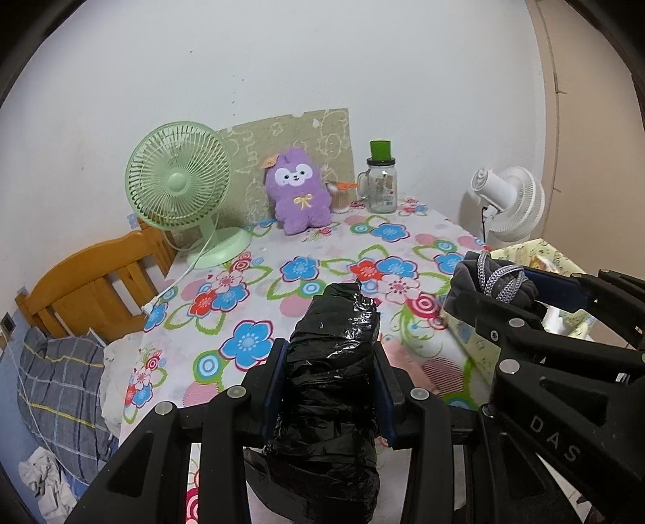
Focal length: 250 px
Operator: Which of the spot at pixel (160, 260) or the spot at pixel (308, 280) is the shorter distance from the camera?
a. the spot at pixel (308, 280)
b. the spot at pixel (160, 260)
Robot: a.
Operator: Distance of the spot at pixel (160, 260) relative to the spot at pixel (335, 271)?
a. 52.5 cm
b. 96.3 cm
Robot: a.
Operator: Work out how far the spot at pixel (458, 249) is from the camera's viewpoint.
a. 88.3 cm
b. 22.7 cm
c. 44.8 cm
d. 11.5 cm
Robot: c.
Operator: I'm trying to figure out if the spot at pixel (337, 180) or the spot at pixel (394, 176) is closer to the camera. Which?
a. the spot at pixel (337, 180)
b. the spot at pixel (394, 176)
Robot: b.
Operator: What's the depth of the spot at pixel (335, 271) in this frame?
a. 82.0 cm
b. 43.5 cm
c. 12.3 cm
d. 23.1 cm
Robot: b.
Operator: Work out how far the spot at pixel (227, 80) is from the camera's viewpoint.
a. 27.4 cm
b. 10.9 cm
c. 17.3 cm
d. 43.4 cm
Robot: d.
Operator: The spot at pixel (337, 180) and the spot at pixel (308, 280): distance?
a. 141.2 cm
b. 38.8 cm
c. 74.0 cm
d. 269.4 cm
Robot: b.
